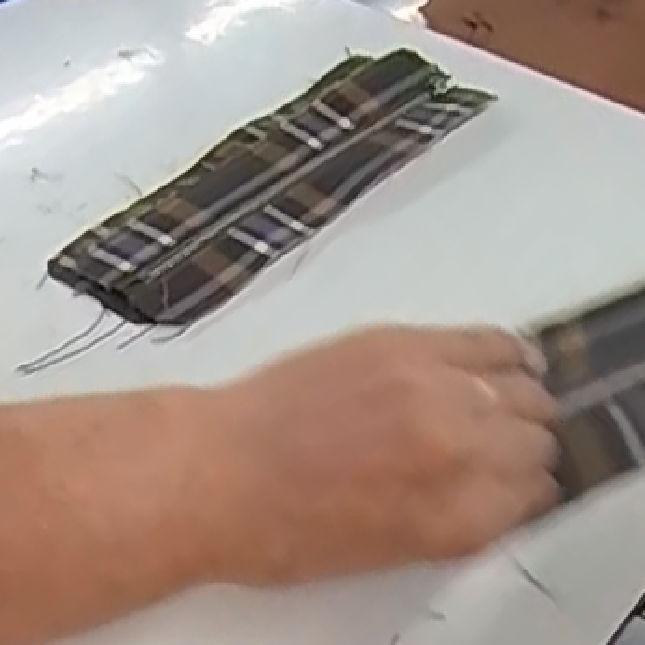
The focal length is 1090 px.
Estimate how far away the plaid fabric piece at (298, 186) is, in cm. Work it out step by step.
Endpoints: (100, 305), (442, 70)
Actual size: about 20.8 cm
Size in the image = sqrt((442 - 100)^2 + (305 - 70)^2) = 415 px
Depth = focal length * actual size / size in the image = 1090 * 20.8 / 415 = 54.6 cm
